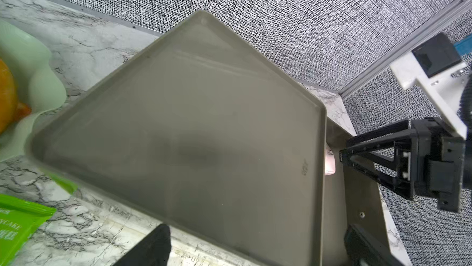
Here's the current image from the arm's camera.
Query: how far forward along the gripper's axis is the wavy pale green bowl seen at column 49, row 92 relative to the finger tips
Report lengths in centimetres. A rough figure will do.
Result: 17
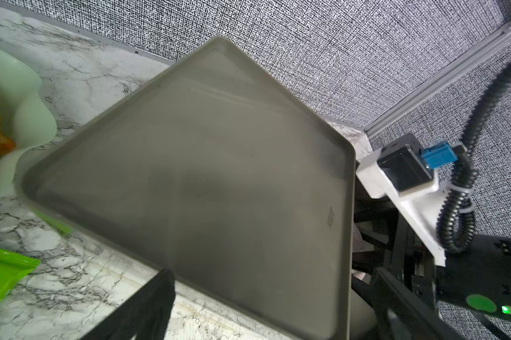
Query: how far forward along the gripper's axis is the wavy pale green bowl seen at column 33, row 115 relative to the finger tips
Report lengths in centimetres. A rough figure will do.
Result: 16
